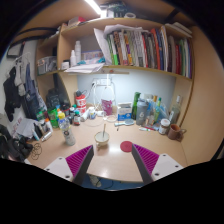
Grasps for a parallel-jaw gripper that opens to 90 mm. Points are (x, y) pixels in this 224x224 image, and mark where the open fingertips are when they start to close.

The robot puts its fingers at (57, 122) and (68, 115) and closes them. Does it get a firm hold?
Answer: Yes

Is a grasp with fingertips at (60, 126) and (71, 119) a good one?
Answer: No

